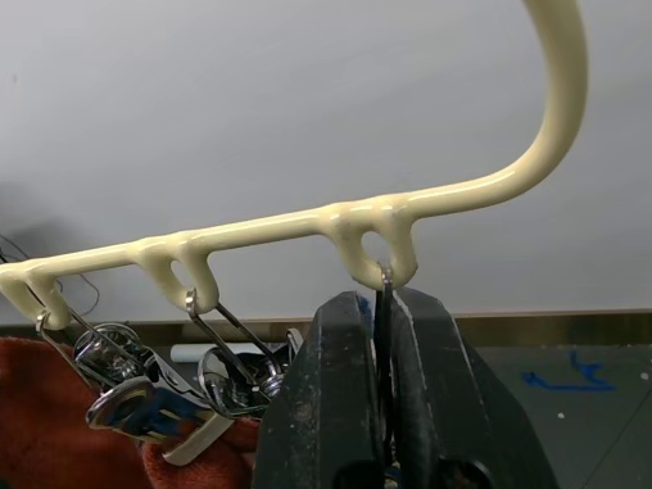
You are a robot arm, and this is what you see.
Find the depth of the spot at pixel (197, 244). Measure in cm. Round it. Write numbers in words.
Eleven centimetres.
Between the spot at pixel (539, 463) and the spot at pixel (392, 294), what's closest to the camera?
The spot at pixel (539, 463).
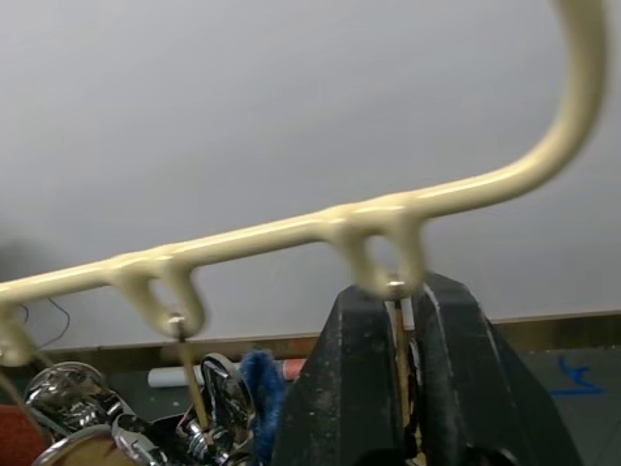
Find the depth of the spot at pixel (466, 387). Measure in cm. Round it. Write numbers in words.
Six centimetres.
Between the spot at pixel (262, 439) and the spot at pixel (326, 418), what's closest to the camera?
The spot at pixel (326, 418).
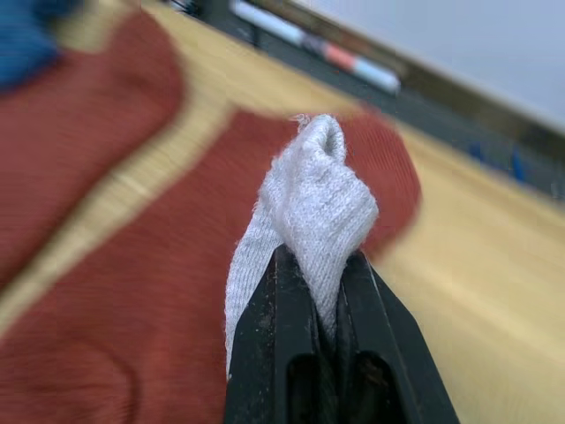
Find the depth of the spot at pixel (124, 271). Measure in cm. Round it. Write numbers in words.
Thirteen centimetres.
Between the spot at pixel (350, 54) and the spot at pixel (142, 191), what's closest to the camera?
The spot at pixel (142, 191).
